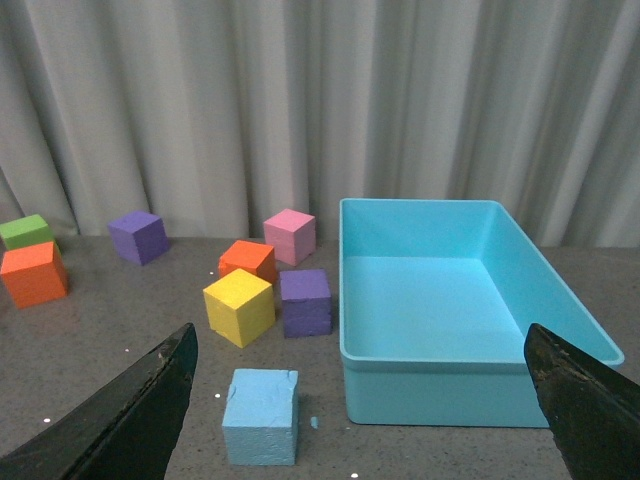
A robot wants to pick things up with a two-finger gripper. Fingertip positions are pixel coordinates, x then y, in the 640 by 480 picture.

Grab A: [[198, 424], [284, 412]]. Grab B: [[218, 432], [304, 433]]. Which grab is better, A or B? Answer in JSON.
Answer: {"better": "B", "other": "finger_hits_object"}

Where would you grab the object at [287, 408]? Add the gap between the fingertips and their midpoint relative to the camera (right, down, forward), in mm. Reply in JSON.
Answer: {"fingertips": [[219, 417], [307, 418]], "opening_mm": 81, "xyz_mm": [-53, 161, 368]}

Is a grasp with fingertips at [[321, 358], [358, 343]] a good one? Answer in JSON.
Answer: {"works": true}

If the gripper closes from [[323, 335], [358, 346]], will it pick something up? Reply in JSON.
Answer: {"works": true}

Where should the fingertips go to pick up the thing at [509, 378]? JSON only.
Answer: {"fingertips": [[315, 354], [365, 324]]}

